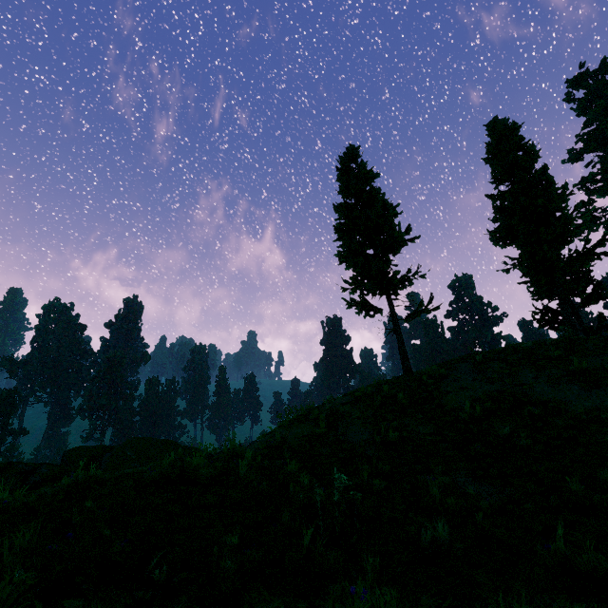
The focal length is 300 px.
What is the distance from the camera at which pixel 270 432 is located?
39.7ft

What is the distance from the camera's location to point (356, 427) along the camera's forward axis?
1005 centimetres

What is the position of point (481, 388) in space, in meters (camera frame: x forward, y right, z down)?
(10.38, 6.05, 2.87)

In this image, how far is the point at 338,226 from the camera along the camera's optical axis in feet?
64.1

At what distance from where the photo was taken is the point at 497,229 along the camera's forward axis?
19656mm

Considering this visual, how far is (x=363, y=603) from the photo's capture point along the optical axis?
2.02 meters

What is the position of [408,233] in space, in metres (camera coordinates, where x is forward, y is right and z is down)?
(18.55, 6.35, -4.32)

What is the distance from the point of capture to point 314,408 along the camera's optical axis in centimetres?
1335

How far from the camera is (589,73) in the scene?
52875 mm

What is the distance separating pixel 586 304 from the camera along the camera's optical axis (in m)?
22.2

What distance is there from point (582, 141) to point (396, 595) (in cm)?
7187

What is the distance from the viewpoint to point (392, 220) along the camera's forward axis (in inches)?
680

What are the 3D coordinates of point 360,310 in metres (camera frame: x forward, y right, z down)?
(18.62, 3.46, 0.38)

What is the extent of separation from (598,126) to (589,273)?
153 feet

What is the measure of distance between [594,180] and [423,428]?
56.8 metres
